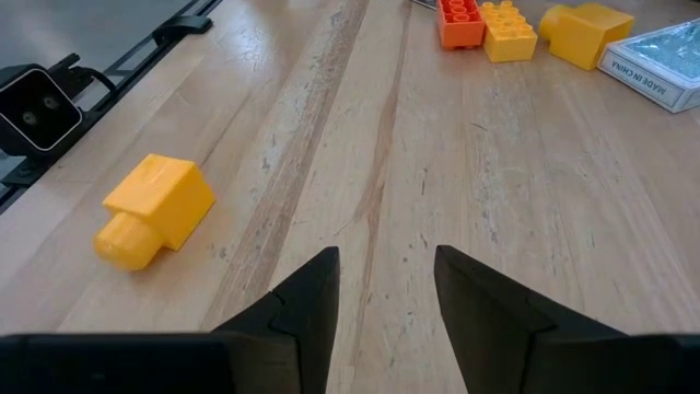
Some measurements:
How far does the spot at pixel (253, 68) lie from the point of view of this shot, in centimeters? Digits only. 31.1
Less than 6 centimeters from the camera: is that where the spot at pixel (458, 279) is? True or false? False.
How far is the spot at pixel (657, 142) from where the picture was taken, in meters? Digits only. 0.211
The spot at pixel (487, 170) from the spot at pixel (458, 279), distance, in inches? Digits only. 5.4
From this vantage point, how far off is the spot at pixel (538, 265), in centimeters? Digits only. 16.6
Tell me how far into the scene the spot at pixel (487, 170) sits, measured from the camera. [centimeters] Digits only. 20.8
